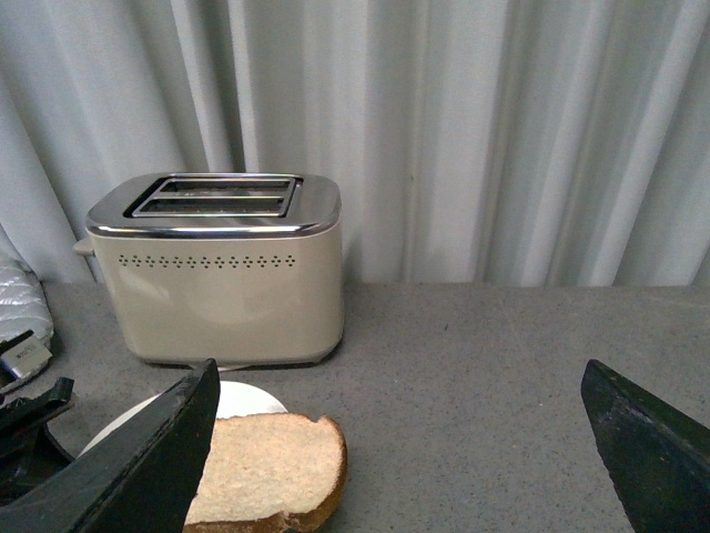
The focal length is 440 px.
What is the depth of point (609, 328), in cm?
57.4
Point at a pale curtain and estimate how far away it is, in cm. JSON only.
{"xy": [499, 133], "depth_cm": 58.1}
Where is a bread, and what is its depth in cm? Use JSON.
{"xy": [266, 472], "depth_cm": 32.0}
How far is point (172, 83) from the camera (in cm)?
55.1
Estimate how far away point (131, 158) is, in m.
0.562
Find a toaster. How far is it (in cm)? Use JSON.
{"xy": [216, 272], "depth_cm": 42.4}
